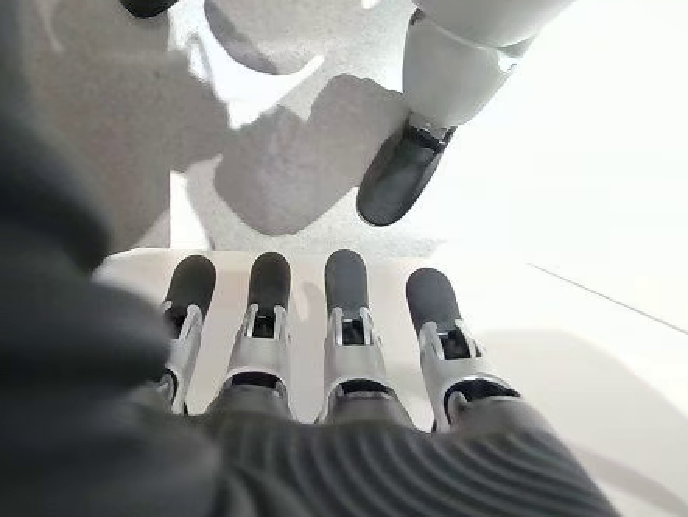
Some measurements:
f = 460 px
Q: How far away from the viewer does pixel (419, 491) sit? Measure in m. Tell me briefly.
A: Approximately 0.062 meters.
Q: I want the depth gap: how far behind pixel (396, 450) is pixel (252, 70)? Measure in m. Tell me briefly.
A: by 0.478 meters
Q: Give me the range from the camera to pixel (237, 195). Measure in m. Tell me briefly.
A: Depth: 0.556 meters.
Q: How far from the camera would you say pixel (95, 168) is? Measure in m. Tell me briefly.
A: That's 0.560 meters.
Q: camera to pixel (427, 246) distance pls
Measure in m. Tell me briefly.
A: Somewhere near 0.584 meters.
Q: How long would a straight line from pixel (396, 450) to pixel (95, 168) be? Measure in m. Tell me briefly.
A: My estimate is 0.607 meters.
